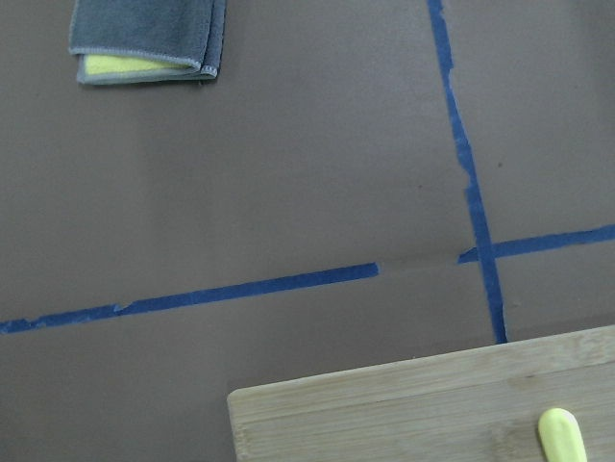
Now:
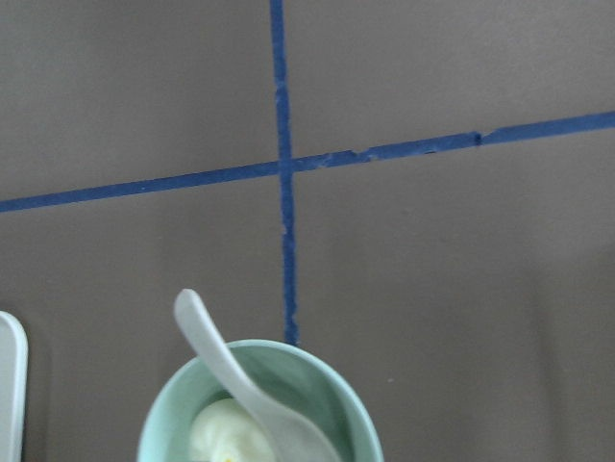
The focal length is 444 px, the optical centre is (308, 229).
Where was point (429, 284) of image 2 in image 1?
[83, 436]
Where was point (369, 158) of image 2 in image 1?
[39, 326]
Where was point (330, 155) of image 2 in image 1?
[9, 322]
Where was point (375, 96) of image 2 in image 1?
[44, 270]
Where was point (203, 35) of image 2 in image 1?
out of view
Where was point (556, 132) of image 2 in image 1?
[176, 305]
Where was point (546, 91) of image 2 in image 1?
[169, 270]
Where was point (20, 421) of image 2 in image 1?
out of view
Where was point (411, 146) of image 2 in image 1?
[71, 316]
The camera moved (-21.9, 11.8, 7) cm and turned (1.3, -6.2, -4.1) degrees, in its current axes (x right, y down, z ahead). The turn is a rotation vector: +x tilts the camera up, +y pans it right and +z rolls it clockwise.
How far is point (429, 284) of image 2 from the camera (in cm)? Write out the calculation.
In image 1: (83, 436)
Lens distortion: small
With the camera's turn undone = (83, 436) rotated by (-1.3, 6.2, 4.1) degrees = (125, 424)
Disparity in x = 125 - 429 = -304 px
Pixels from centre = 125 - 308 = -183 px
Depth = (focal length * move right - pixels from centre * move ahead) / disparity = (444 * (-21.9) - (-183) * 7) / (-304) = (-9723.6 - (-1281)) / (-304) = -8442.6 / (-304) = 27.8 cm
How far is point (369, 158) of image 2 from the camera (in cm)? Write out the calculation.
In image 1: (39, 326)
Lens distortion: small
With the camera's turn undone = (39, 326) rotated by (-1.3, 6.2, 4.1) degrees = (94, 314)
Disparity in x = 94 - 369 = -275 px
Pixels from centre = 94 - 308 = -214 px
Depth = (focal length * move right - pixels from centre * move ahead) / disparity = (444 * (-21.9) - (-214) * 7) / (-275) = (-9723.6 - (-1498)) / (-275) = -8225.6 / (-275) = 29.9 cm
